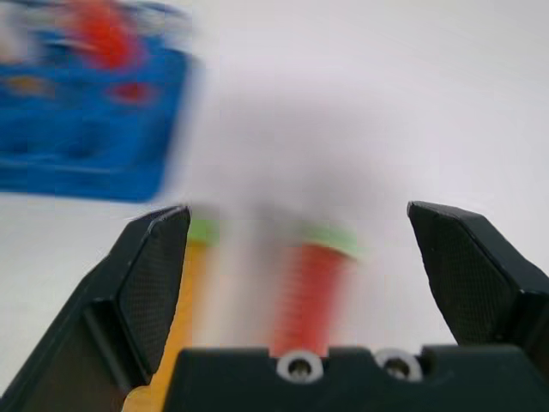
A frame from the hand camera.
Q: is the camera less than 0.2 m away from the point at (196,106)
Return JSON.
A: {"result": false}
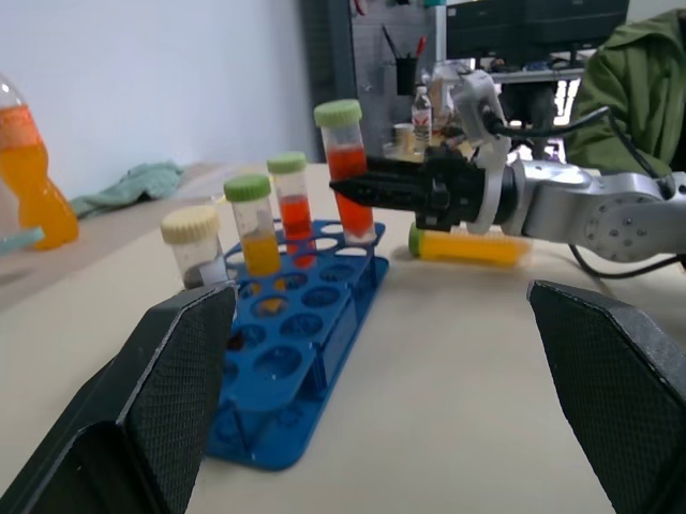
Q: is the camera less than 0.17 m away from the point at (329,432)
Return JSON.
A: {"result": false}
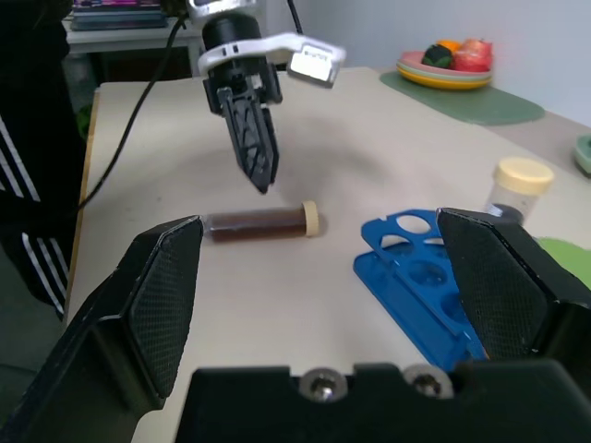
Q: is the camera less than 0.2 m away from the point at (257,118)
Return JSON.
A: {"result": false}
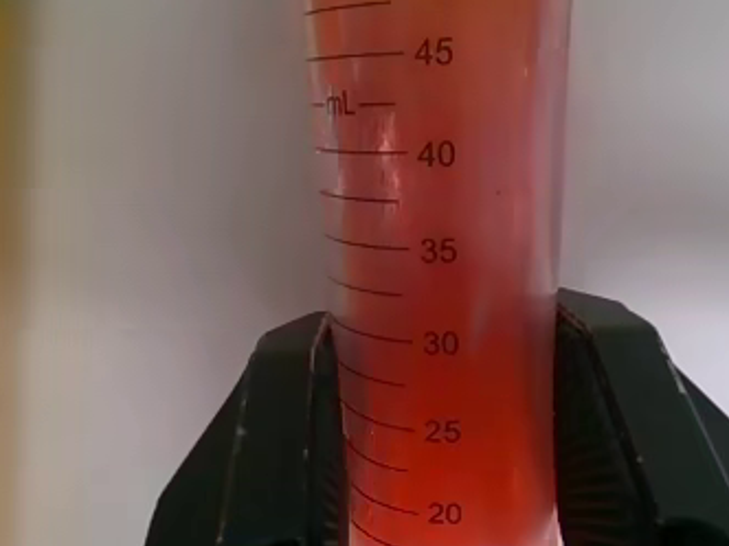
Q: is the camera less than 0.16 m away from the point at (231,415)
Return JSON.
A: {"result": true}
